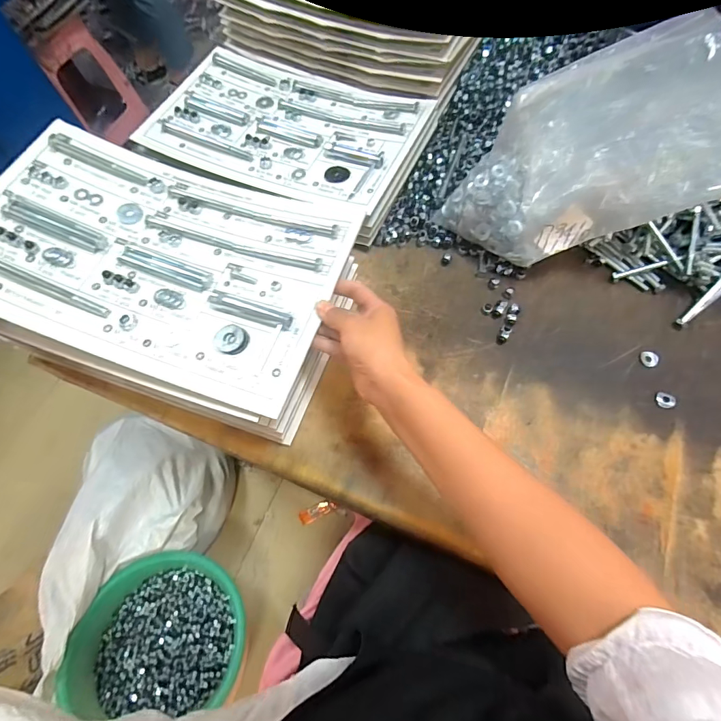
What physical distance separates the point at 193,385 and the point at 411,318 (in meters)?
0.282

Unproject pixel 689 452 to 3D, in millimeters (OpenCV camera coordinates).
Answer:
(366, 103, 465)

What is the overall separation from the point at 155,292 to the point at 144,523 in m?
0.728

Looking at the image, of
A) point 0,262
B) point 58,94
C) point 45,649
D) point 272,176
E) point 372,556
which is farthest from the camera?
point 58,94

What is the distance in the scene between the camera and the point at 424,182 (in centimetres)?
62.5

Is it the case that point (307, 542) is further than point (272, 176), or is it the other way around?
point (307, 542)

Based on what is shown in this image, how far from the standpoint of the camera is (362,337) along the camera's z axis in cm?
35.5

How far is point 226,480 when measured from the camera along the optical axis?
3.586 feet

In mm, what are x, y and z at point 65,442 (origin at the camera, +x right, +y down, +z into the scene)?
(-920, 256, 1305)

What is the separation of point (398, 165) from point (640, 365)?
0.406m

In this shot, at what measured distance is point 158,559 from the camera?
978 mm

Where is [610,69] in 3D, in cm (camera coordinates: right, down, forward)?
(28.1, -32.6, 47.0)

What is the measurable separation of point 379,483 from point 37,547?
4.199ft

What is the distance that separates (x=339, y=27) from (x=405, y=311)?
1.471 feet

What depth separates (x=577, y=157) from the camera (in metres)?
0.485

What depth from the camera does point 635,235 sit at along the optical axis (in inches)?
21.72

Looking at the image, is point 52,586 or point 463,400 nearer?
point 463,400

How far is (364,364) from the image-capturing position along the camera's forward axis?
1.144 feet

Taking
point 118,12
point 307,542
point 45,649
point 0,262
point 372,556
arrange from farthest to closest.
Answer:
point 118,12 → point 307,542 → point 45,649 → point 372,556 → point 0,262

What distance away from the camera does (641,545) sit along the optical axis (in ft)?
1.417

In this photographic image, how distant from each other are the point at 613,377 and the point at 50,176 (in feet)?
2.292

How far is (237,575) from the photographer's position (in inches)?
42.14
